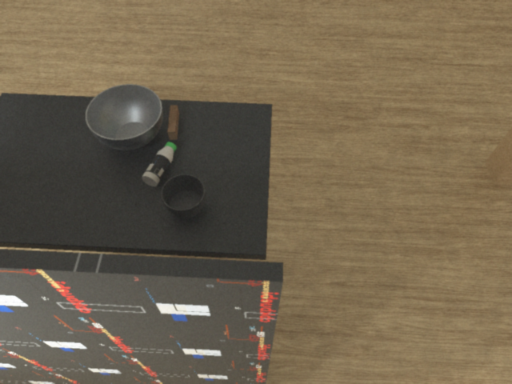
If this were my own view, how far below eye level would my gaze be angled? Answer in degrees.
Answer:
57 deg
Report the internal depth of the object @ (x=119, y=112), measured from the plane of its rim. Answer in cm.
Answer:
10 centimetres
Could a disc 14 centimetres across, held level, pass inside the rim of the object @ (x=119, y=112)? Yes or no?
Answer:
yes
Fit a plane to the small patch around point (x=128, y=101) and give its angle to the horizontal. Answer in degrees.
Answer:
63 deg
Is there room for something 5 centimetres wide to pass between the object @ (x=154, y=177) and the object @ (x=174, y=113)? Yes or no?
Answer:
no
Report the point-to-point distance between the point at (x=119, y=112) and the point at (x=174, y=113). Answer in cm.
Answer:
16 centimetres
